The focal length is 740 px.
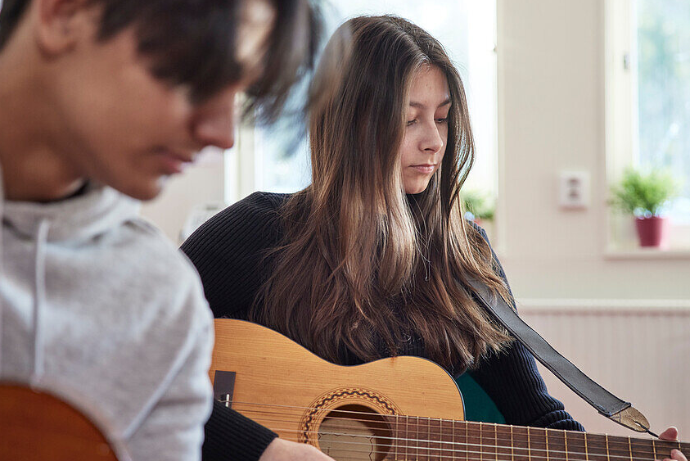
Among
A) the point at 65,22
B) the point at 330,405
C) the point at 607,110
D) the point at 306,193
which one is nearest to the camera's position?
the point at 65,22

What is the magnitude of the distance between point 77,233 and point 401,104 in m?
0.94

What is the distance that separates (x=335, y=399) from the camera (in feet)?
4.22

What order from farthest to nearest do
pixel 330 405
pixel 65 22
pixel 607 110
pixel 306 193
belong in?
1. pixel 607 110
2. pixel 306 193
3. pixel 330 405
4. pixel 65 22

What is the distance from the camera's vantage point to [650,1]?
3.03 metres

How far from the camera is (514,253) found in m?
2.93

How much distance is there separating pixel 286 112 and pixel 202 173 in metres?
2.63

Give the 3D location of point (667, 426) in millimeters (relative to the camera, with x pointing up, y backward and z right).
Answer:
(-703, -2691, 1159)

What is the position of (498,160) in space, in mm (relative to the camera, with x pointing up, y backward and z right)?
(279, -2977, 617)

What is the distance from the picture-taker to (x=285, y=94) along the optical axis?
638mm

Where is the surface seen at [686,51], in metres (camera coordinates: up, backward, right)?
(0.73, -3.03, 1.40)

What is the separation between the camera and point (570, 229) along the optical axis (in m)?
2.90

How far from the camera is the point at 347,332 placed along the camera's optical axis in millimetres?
1365

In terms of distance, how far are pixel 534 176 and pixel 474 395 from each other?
1535 millimetres

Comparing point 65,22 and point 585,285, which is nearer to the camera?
point 65,22

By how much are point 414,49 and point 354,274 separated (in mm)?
461

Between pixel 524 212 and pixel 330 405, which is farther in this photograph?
pixel 524 212

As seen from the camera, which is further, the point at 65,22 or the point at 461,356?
the point at 461,356

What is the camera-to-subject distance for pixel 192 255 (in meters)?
1.40

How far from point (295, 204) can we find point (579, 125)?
5.67 feet

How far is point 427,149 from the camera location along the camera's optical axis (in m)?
1.46

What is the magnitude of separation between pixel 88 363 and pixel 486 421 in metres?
1.10

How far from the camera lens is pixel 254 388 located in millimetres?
1289
